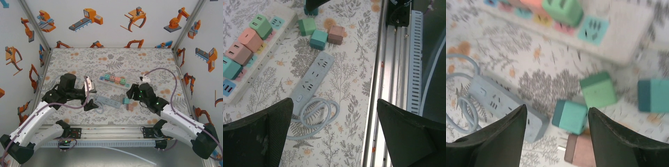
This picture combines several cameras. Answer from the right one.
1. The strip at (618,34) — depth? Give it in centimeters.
It's roughly 21.4 centimeters from the lens.
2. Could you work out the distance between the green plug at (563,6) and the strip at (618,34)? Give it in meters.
Roughly 0.078 meters in a straight line.
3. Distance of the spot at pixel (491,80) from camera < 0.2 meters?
no
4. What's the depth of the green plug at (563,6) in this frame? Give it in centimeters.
Its depth is about 20.1 centimeters.
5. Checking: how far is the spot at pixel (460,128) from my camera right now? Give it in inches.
12.3 inches.
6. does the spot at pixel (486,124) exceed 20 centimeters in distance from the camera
yes
